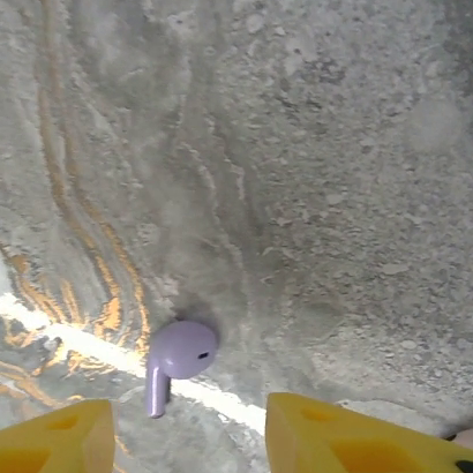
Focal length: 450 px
**I need the distance between the fingertips and the lilac earbud. (in centimetres) Answer in JSON.**
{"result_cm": 2.6}

